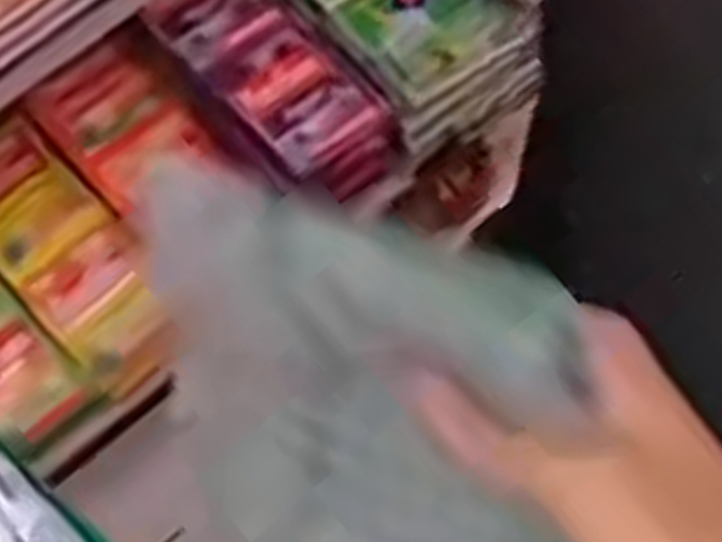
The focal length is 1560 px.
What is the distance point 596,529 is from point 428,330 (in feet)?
0.206

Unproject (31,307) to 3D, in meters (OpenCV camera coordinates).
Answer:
(-0.197, 0.022, 0.935)

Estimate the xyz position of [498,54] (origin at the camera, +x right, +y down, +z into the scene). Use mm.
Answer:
(81, -127, 914)

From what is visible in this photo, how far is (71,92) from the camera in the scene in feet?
3.143

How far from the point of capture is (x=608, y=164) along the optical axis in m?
0.685

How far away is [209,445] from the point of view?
0.440 meters

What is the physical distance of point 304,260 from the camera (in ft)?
1.215

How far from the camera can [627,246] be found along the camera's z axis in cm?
69.1

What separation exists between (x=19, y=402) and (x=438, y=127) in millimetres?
306

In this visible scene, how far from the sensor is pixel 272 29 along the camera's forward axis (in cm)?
93.0

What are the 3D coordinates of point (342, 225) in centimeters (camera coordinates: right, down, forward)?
(-0.4, -1.1, 36.7)

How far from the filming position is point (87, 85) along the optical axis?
37.69 inches

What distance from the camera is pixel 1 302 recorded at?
93.4cm

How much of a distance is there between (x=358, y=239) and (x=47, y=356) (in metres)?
0.603

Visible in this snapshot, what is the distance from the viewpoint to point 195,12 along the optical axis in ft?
3.046
